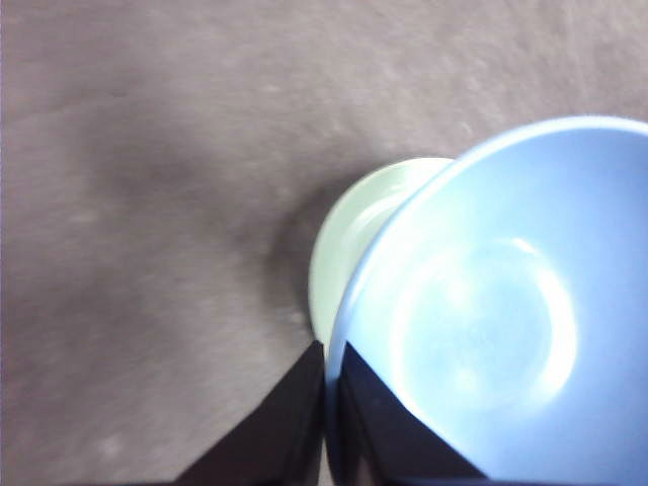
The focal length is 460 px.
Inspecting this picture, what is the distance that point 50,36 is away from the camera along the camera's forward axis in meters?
0.315

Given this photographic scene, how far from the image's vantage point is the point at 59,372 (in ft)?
0.846

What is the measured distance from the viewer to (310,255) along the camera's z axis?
315 millimetres

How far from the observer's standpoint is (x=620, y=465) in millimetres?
150

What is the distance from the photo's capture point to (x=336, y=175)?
33.8 cm

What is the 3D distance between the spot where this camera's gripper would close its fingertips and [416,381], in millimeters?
51

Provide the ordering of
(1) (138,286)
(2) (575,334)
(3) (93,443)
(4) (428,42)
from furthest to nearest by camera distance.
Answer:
(4) (428,42)
(1) (138,286)
(3) (93,443)
(2) (575,334)

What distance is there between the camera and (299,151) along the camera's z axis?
33.7 cm

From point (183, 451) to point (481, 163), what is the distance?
0.230 meters

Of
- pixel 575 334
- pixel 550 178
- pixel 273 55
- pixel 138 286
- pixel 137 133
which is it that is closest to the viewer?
pixel 550 178

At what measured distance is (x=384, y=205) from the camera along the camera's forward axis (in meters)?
0.329

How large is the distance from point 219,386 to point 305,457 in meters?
0.204

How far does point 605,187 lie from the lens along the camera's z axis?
0.145 m

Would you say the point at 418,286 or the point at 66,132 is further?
the point at 66,132

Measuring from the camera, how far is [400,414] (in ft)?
0.276

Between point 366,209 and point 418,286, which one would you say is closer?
point 418,286

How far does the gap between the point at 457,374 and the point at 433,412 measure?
0.016 metres

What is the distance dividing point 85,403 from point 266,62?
0.860 ft

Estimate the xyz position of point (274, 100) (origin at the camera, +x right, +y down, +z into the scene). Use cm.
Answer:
(-4.2, -10.7, 34.5)

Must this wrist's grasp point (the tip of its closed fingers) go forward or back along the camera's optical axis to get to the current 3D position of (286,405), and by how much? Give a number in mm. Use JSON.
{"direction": "back", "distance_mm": 35}

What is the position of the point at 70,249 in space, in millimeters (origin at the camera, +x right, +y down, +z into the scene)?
(-157, 4, 278)

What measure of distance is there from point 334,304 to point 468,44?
272 millimetres

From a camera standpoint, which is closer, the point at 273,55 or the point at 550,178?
the point at 550,178

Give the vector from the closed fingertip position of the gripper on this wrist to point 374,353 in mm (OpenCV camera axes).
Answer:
(13, 7, 30)

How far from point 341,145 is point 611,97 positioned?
278 millimetres

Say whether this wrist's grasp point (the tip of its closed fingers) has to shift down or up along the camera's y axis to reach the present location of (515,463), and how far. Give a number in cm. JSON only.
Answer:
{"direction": "down", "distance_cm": 4.6}

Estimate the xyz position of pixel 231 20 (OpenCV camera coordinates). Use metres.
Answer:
(-0.077, -0.172, 0.356)
